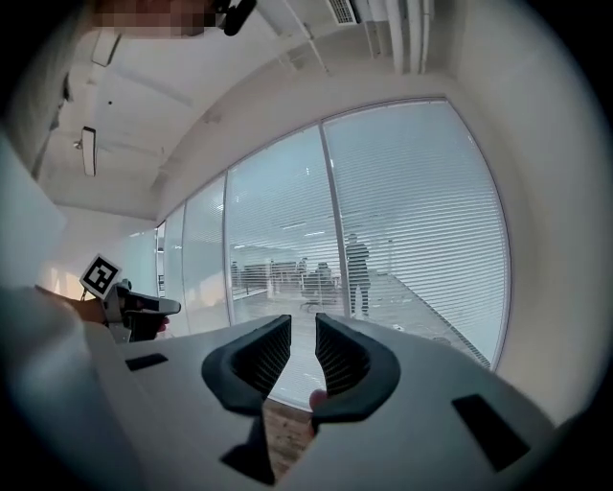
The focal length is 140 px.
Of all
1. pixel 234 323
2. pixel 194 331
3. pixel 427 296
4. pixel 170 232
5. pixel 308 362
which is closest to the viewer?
pixel 427 296

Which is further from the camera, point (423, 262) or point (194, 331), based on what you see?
point (194, 331)

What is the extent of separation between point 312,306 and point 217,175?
1.728m

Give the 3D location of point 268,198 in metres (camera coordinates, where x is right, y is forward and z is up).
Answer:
(-0.294, 1.126, 0.368)

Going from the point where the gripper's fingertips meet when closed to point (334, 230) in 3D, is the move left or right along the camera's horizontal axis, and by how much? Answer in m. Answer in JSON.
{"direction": "right", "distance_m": 0.193}

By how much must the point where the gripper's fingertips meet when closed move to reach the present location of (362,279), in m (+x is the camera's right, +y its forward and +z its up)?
(0.340, 0.680, -0.157)

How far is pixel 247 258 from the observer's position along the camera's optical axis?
45.66 inches

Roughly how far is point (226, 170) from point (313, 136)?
1046 millimetres

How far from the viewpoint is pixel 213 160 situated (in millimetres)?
1414

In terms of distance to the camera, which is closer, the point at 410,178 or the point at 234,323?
the point at 410,178

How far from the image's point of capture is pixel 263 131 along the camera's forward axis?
3.682ft

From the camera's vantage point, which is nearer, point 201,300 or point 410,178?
point 410,178

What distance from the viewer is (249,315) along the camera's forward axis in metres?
1.101

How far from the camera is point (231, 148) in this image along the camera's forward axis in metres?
1.275

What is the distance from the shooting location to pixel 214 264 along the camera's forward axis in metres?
1.349

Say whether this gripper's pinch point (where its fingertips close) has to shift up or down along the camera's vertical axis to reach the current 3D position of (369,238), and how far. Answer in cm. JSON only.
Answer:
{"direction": "up", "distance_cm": 8.2}

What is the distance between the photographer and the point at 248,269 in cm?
114.2

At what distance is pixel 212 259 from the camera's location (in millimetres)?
1368

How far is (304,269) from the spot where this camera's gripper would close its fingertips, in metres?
0.849

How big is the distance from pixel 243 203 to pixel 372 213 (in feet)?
3.513

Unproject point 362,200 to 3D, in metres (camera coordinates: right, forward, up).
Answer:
(0.350, 0.823, 0.257)

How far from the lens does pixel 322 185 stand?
94.0cm

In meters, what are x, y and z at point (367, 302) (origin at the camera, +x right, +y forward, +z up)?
(0.361, 0.761, -0.343)

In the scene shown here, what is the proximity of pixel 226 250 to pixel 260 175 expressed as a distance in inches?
30.12

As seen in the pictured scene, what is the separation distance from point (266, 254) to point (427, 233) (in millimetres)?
1068

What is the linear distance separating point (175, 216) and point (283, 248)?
8.012 ft

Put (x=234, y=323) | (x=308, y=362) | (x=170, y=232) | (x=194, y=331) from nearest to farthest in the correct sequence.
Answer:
(x=308, y=362) < (x=234, y=323) < (x=194, y=331) < (x=170, y=232)
